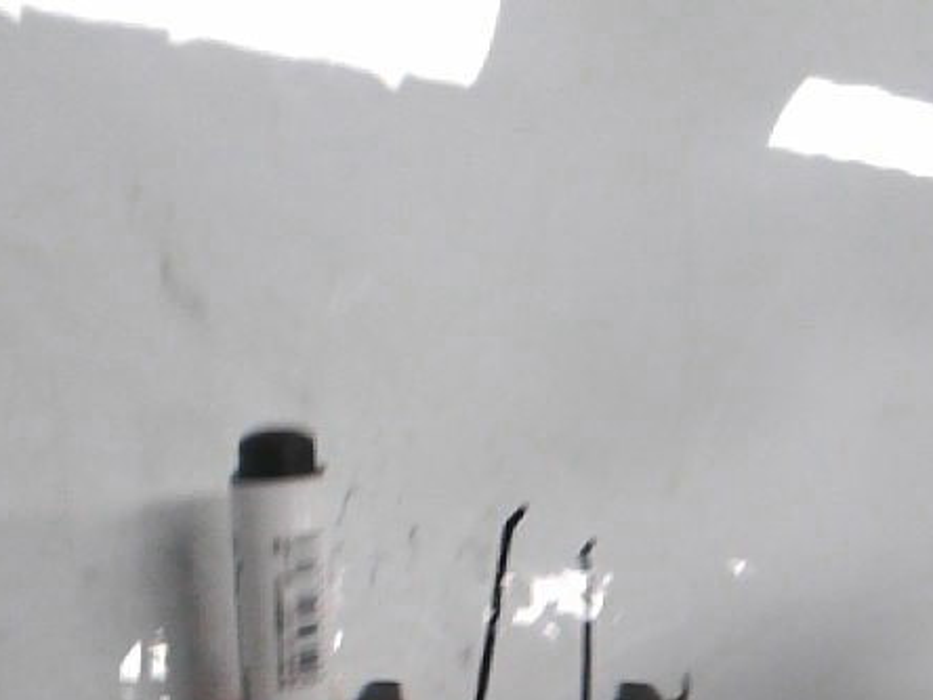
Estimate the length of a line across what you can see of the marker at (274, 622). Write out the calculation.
Real size ≈ 1.6 cm
Opposite edges: (237, 624), (332, 619)
Size in the image = √((332 − 237)² + (624 − 619)²) = 95 px
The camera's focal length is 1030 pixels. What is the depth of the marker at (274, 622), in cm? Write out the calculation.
Distance = focal length × real size / size in the image = 1030 × 1.6 / 95 = 17.3 cm
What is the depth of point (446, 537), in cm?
22.5
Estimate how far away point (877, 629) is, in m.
0.31
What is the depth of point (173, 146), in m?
0.19
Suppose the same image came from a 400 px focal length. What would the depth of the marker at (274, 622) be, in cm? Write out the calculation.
Distance = focal length × real size / size in the image = 400 × 1.6 / 95 = 6.7 cm
